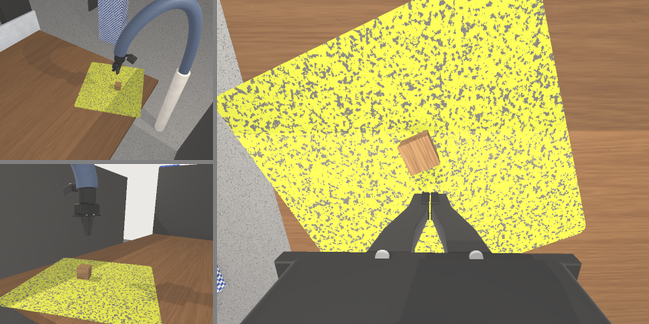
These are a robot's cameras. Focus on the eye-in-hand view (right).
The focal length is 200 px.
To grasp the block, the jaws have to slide left.
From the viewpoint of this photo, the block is 8.9 inches away.
